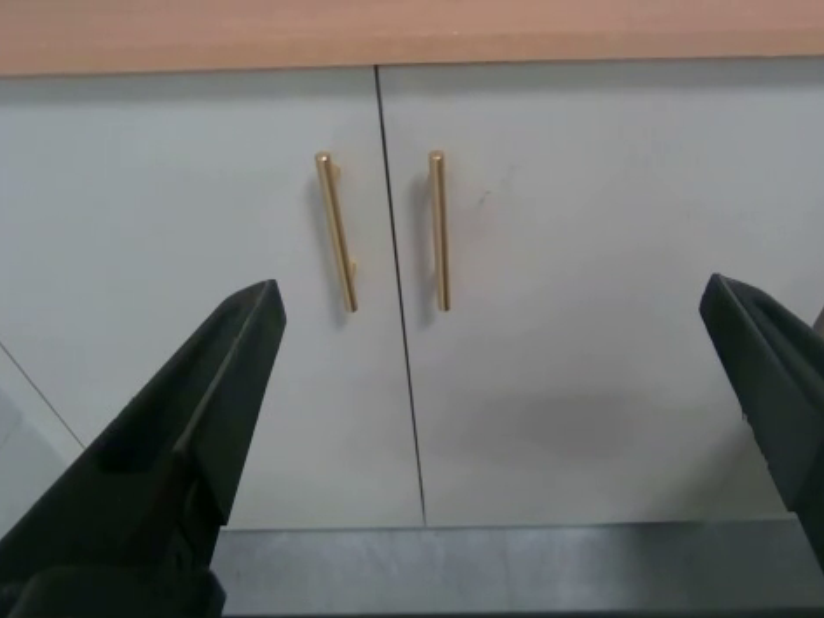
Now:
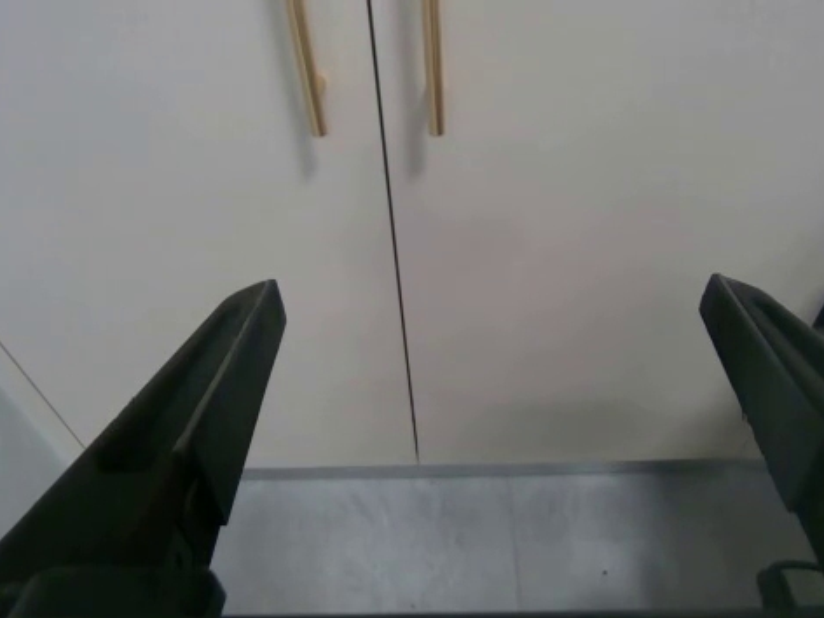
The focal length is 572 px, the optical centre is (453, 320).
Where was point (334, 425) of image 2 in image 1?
[353, 498]
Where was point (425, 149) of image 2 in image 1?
[434, 310]
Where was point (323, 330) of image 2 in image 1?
[347, 431]
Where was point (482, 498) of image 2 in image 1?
[481, 549]
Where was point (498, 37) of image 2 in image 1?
[493, 238]
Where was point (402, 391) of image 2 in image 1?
[412, 473]
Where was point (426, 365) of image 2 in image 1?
[433, 455]
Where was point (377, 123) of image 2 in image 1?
[397, 293]
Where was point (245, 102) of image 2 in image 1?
[291, 281]
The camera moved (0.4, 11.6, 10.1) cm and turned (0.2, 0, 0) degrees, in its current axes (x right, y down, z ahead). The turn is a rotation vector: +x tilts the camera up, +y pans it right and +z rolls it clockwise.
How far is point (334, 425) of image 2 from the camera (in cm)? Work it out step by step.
Same point in image 1: (353, 498)
Lens distortion: small
With the camera's turn undone = (353, 498) rotated by (-0.2, 0, 0) degrees = (353, 500)
Parallax in y = 500 - 425 = 75 px
Pixels from centre = 500 - 320 = 180 px
Depth = (focal length * move down - pixels from centre * move ahead) / parallax = (572 * 11.6 - 180 * 10.1) / 75 = (6635.2 - 1818) / 75 = 4817.2 / 75 = 64.2 cm
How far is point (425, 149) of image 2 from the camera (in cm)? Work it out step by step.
Same point in image 1: (434, 310)
Lens distortion: small
With the camera's turn undone = (434, 310) rotated by (-0.2, 0, 0) degrees = (434, 312)
Parallax in y = 312 - 149 = 163 px
Pixels from centre = 312 - 320 = -8 px
Depth = (focal length * move down - pixels from centre * move ahead) / parallax = (572 * 11.6 - (-8) * 10.1) / 163 = (6635.2 - (-80.8)) / 163 = 6716 / 163 = 41.2 cm
